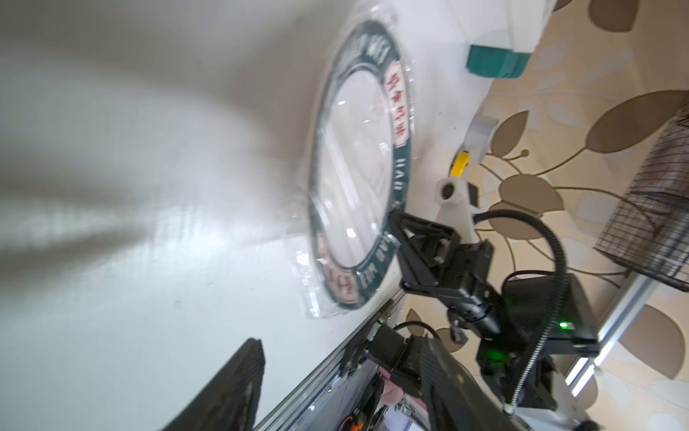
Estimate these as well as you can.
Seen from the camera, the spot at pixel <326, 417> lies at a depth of 46.3 cm.
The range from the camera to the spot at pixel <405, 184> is 28.6 cm.
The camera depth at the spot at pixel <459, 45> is 29.2 cm.
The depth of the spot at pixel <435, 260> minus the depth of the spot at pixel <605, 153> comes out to -24.3 cm.
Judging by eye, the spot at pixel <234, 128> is 10.5 cm from the camera.
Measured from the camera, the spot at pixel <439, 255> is 26.6 cm away.
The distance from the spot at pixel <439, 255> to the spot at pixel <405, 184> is 8.5 cm.
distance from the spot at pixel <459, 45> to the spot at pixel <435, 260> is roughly 24.4 cm
